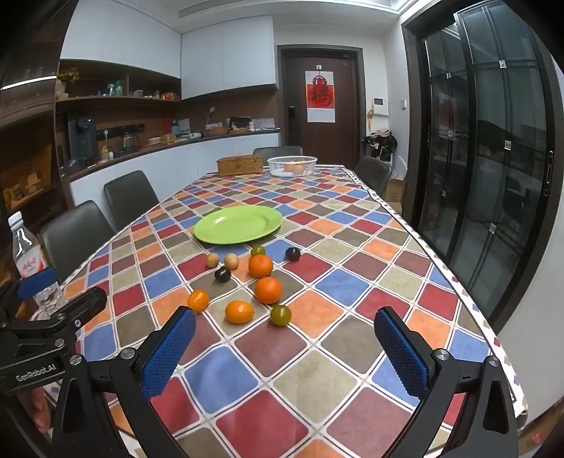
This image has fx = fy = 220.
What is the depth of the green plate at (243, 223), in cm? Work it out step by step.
Physical size ~ 21.8 cm
Edge pixels: (194, 231), (282, 218)
Size in the image = sqrt((282 - 194)**2 + (231 - 218)**2) = 89 px
Distance = focal length * physical size / size in the image = 220 * 21.8 / 89 = 53.9 cm
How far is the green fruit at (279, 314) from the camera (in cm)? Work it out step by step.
Physical size ~ 2.7 cm
Edge pixels: (270, 314), (291, 316)
Size in the image = sqrt((291 - 270)**2 + (316 - 314)**2) = 21 px
Distance = focal length * physical size / size in the image = 220 * 2.7 / 21 = 28.3 cm
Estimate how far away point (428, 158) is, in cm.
158.0
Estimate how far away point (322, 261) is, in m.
0.395
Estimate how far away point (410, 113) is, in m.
1.480
